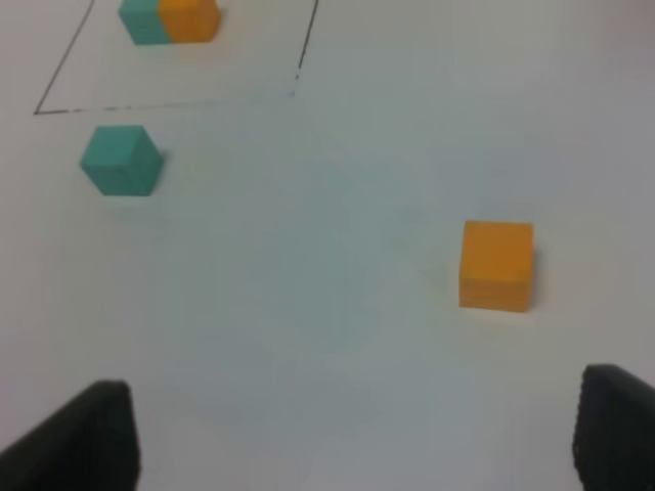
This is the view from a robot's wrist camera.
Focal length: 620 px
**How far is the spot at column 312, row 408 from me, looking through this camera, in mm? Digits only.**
358

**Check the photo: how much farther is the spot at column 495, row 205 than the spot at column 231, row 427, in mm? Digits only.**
57

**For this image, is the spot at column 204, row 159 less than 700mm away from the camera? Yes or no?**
Yes

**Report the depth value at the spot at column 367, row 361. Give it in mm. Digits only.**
369

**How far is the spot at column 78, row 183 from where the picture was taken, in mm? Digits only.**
499

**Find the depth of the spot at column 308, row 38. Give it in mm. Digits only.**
556

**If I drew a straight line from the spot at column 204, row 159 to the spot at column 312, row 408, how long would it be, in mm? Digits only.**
227

